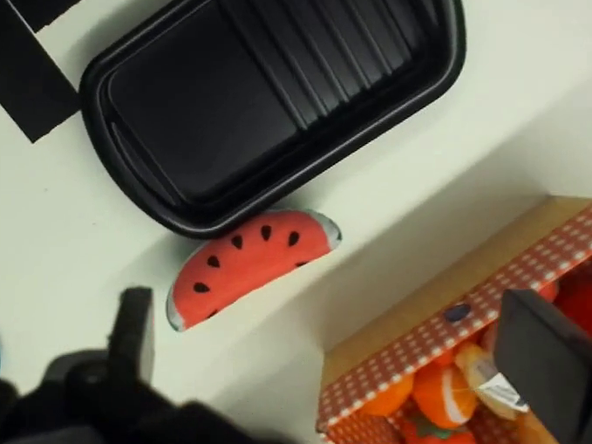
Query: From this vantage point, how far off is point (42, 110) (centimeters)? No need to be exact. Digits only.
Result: 44
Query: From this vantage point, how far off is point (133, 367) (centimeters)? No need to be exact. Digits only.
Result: 12
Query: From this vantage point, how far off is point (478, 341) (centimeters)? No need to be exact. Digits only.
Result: 49
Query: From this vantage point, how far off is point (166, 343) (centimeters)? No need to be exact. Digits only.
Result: 52
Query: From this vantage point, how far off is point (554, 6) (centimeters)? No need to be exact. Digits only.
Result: 48
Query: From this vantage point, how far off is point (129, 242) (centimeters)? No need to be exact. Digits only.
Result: 48
